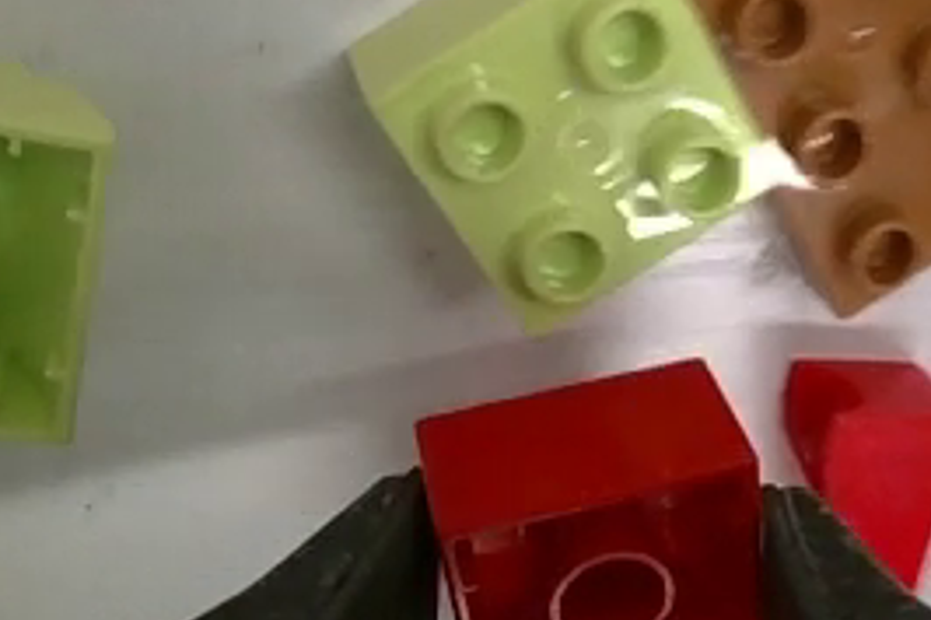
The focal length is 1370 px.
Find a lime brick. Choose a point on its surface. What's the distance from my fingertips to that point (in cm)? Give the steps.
Where the fingertips would meet: pixel (593, 512), depth: about 14.9 cm
Lime brick: pixel (554, 96), depth: about 13.3 cm
Ahead = object depth - fingertip depth = 13.3 - 14.9 = -1.6 cm
Right of the fingertips: about -0.3 cm
Down from the fingertips: about -4.2 cm
Straight-line distance = sqrt(ahead^2 + right^2 + down^2) = sqrt((-1.6)^2 + (-0.3)^2 + (-4.2)^2) = 4.5 cm
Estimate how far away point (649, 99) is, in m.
0.137
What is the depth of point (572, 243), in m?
0.141
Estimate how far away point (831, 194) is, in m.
0.158
